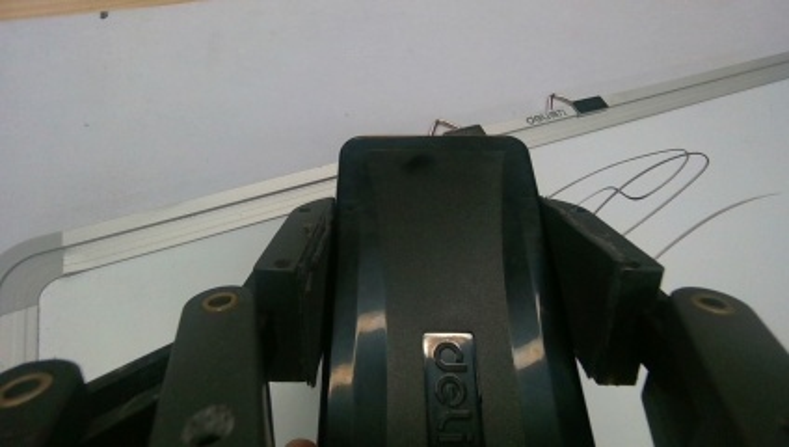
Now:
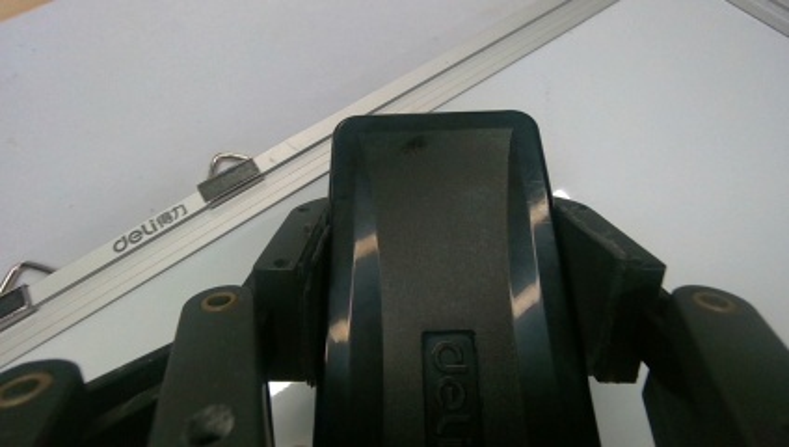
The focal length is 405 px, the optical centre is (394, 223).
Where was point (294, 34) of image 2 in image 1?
[584, 38]
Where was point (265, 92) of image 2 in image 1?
[572, 66]
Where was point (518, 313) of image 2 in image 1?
moved
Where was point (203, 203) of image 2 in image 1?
[573, 113]
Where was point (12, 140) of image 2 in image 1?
[407, 50]
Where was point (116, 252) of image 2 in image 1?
[526, 123]
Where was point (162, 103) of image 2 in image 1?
[504, 54]
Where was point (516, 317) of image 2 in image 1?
moved
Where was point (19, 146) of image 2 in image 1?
[413, 54]
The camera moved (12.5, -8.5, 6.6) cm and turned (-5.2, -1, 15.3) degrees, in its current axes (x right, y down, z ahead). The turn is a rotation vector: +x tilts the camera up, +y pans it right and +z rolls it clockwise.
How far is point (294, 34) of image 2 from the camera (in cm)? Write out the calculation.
In image 1: (584, 38)
Lens distortion: small
Without the rotation = (584, 38) rotated by (5.2, 1, -15.3) degrees = (539, -58)
Shift in x = 539 - 294 = 245 px
Pixels from centre = 539 - 394 = 145 px
Depth = (focal length * move right - pixels from centre * move ahead) / shift = (405 * 12.5 - 145 * 6.6) / 245 = (5062.5 - 957) / 245 = 4105.5 / 245 = 16.8 cm
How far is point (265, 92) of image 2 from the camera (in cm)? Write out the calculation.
In image 1: (572, 66)
Lens distortion: small
Without the rotation = (572, 66) rotated by (5.2, 1, -15.3) degrees = (533, -24)
Shift in x = 533 - 265 = 268 px
Pixels from centre = 533 - 394 = 139 px
Depth = (focal length * move right - pixels from centre * move ahead) / shift = (405 * 12.5 - 139 * 6.6) / 268 = (5062.5 - 917.4) / 268 = 4145.1 / 268 = 15.5 cm
